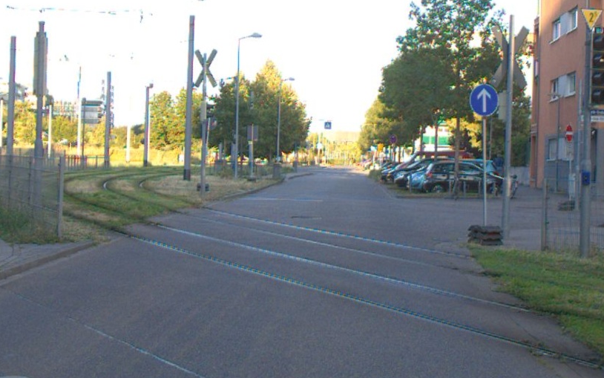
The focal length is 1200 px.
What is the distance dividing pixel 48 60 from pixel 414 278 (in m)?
10.3

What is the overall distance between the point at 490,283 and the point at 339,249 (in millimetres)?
4805

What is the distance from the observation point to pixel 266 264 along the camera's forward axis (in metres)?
17.0

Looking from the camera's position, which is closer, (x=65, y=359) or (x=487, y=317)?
(x=65, y=359)

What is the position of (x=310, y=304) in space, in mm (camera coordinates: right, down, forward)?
(88, 1140, 12468)

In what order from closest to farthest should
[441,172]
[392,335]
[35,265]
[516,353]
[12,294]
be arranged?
[516,353] < [392,335] < [12,294] < [35,265] < [441,172]

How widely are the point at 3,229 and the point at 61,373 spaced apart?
40.7 ft

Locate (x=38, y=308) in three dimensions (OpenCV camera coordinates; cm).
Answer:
(-258, 112, 1173)

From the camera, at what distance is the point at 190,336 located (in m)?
10.1

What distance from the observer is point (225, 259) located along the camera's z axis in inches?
698

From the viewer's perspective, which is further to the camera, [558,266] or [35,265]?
[558,266]

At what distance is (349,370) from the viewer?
876 cm

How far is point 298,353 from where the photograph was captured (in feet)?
31.1

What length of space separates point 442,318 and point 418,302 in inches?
47.7

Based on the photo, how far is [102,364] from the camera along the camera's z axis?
8796mm

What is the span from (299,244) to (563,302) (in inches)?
325

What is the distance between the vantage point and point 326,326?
1099cm

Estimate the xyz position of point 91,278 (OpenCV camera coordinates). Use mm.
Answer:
(-2528, 1021, 14378)

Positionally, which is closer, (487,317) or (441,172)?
(487,317)

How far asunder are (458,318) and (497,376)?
3.15 m

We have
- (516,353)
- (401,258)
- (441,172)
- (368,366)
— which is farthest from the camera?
(441,172)

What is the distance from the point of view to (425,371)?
28.8ft

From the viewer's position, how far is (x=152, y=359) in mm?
9031
